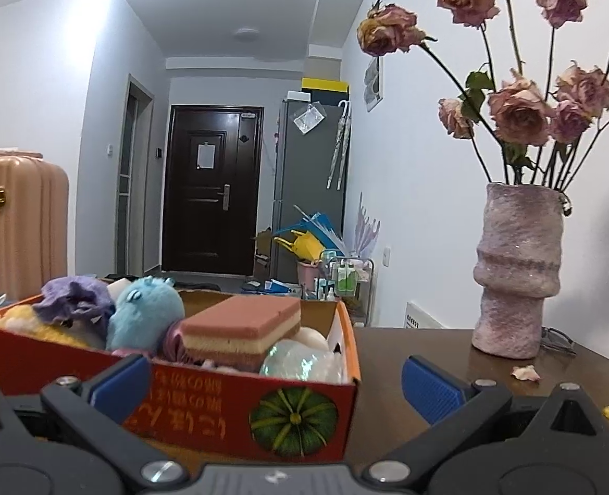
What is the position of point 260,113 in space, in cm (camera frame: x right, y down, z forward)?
(-51.4, -162.9, 451.5)

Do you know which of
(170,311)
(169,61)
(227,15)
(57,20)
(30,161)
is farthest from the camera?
(169,61)

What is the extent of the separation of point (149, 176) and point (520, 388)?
4173 millimetres

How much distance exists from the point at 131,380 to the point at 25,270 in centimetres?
44.8

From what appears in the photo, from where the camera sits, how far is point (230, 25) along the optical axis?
330.0cm

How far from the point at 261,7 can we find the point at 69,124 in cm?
191.1

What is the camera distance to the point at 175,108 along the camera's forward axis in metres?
4.41

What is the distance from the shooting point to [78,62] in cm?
225.2

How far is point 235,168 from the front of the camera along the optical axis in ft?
15.03

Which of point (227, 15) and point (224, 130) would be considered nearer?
point (227, 15)

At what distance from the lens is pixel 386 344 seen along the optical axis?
0.52 metres

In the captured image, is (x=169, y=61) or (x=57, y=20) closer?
(x=57, y=20)

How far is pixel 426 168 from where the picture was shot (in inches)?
55.46

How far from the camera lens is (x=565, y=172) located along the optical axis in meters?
0.44

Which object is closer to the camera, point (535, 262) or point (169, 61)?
point (535, 262)

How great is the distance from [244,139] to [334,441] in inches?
181.43

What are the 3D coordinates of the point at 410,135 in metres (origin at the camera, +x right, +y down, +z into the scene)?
(0.459, -0.482, 1.578)

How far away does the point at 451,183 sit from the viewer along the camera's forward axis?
1.18m

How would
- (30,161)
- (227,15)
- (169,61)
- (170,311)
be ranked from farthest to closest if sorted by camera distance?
(169,61) → (227,15) → (30,161) → (170,311)

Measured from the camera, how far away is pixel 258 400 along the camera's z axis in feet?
0.76

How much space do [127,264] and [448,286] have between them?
3362mm

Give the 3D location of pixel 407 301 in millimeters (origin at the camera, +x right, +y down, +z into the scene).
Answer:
(416, 215, 1516)

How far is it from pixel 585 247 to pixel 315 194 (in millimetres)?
2496
